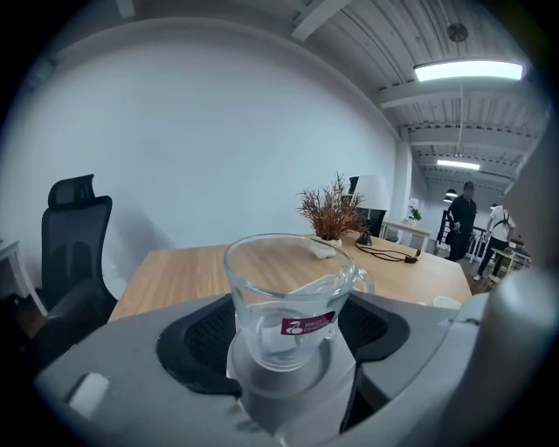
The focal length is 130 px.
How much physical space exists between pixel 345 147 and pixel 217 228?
1.605 meters

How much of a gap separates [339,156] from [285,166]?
0.728m

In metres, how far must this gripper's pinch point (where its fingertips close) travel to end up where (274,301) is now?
0.059

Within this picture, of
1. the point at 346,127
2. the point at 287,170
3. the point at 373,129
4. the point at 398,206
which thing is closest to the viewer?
the point at 287,170

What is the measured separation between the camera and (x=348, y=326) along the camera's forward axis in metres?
0.064

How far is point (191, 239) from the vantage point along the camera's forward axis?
0.862 m

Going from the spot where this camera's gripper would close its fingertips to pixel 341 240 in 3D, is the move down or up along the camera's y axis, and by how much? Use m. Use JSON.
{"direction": "down", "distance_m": 0.033}

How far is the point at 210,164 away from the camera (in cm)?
79.8

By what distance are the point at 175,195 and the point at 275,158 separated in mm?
800

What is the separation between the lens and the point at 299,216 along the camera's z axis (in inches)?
50.02

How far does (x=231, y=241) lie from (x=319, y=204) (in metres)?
0.825

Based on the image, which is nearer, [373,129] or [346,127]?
[346,127]

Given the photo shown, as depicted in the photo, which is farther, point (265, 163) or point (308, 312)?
point (265, 163)

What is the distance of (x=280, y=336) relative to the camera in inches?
2.43

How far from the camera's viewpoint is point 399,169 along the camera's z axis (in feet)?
6.990

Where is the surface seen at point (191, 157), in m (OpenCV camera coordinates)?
(-0.606, -0.452, 0.726)

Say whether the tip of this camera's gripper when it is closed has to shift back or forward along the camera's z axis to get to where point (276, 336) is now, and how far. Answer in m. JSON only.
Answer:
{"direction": "back", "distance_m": 0.048}

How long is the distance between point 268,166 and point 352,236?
0.805 m

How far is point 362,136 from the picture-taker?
1448 mm

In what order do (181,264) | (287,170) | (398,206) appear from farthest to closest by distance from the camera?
(398,206)
(287,170)
(181,264)

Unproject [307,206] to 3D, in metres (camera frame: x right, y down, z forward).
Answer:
(0.083, -0.060, 0.427)

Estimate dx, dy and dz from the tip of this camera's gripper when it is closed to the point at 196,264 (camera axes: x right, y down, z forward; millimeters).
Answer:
(-271, 68, 243)

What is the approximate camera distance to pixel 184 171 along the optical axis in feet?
2.396

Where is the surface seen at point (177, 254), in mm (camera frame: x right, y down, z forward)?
(-367, 106, 387)

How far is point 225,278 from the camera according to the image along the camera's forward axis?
30.7 centimetres

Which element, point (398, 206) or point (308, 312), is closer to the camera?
point (308, 312)

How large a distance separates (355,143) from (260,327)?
199.5 centimetres
